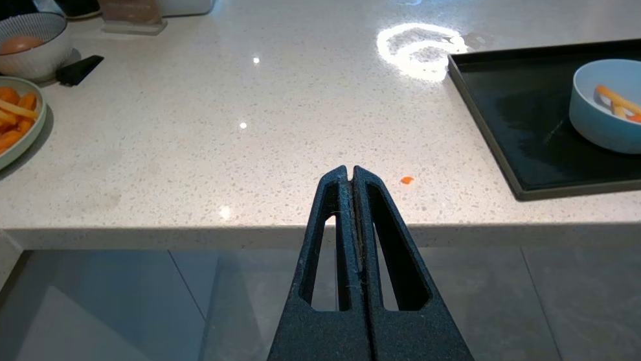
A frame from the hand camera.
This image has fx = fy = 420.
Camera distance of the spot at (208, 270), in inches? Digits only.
43.4

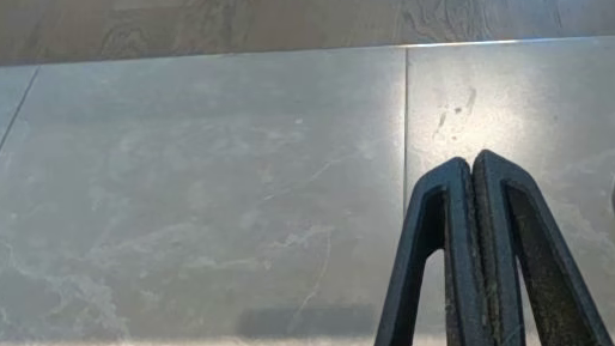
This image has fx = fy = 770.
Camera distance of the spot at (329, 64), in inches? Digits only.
46.6

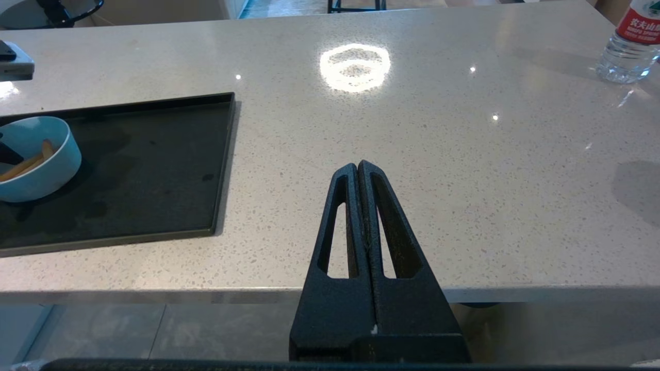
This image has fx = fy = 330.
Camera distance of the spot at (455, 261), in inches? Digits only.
12.6

